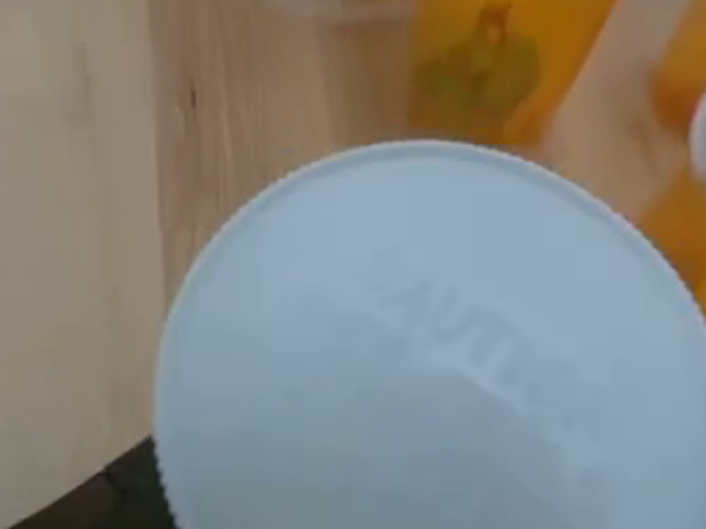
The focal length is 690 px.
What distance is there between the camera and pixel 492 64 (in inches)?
5.96

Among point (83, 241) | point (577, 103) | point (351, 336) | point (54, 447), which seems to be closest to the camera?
point (351, 336)

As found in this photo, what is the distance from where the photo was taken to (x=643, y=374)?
0.203 feet

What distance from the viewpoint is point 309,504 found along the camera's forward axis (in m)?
0.056

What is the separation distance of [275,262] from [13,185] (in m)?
0.127

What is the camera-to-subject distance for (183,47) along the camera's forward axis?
0.184 meters

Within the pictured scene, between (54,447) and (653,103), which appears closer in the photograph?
(54,447)

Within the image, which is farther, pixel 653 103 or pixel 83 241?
pixel 653 103

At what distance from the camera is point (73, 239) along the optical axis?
0.157m

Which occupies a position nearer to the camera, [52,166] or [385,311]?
[385,311]

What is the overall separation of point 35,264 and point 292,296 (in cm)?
11.5

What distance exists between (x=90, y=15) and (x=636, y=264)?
0.562 feet

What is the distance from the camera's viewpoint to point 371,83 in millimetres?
181

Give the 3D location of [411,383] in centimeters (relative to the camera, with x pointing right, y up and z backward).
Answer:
(0.5, -1.0, -5.9)

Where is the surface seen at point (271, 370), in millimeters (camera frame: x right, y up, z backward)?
(-7, -9, -59)

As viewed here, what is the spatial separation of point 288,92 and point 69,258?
0.227ft

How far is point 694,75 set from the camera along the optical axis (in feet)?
0.557

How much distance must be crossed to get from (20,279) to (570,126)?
0.454ft

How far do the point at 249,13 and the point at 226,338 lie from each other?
151 mm

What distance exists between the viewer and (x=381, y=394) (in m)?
0.059

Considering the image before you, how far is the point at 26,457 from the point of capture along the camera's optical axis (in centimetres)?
13.5

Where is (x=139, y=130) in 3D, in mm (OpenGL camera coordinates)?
(-54, 34, -171)

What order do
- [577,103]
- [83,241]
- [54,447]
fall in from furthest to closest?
[577,103]
[83,241]
[54,447]
